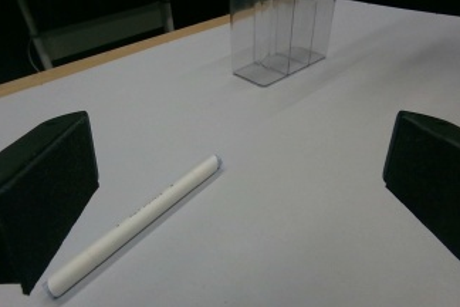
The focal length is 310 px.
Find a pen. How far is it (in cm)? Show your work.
Position in the image: (137, 225)
Edges: (49, 291), (218, 157)
Apparent size = √((218 - 49)² + (291 - 157)²) = 216 px
Physical size ≈ 14.4 cm
Depth = focal length × physical size / apparent size = 310 × 14.4 / 216 = 20.7 cm
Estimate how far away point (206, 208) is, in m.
0.229
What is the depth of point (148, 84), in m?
0.403
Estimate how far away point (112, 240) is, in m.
0.199
